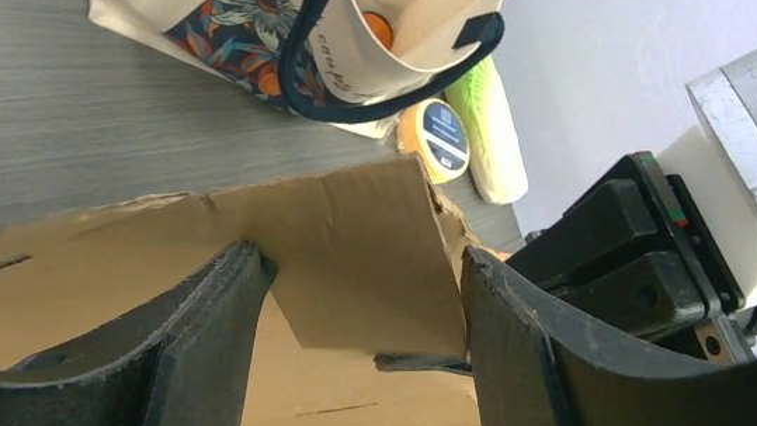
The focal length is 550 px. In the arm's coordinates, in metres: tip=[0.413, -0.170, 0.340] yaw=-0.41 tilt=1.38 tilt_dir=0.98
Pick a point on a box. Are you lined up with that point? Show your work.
Box: pixel (365, 243)
Where the gripper would land if lowered straight down: (359, 254)
Offset right in the picture ≈ -0.007 m
Offset up in the picture ≈ -0.001 m
Picture right, in the arm's axes = (cos(yaw), sin(yaw)) = (cos(-0.41), sin(-0.41)) = (0.917, -0.399)
Picture up, in the arm's axes = (-sin(yaw), cos(yaw)) = (0.399, 0.917)
Move = offset right * picture right + offset up * picture up = -0.007 * (0.917, -0.399) + (-0.001) * (0.399, 0.917) = (-0.007, 0.002) m
New position = tip + move = (0.413, -0.170) + (-0.007, 0.002) = (0.406, -0.168) m
Distance to move = sqrt((-0.007)^2 + 0.002^2) = 0.007 m
Lined up (within 0.02 m)? 0.007 < 0.02, so yes
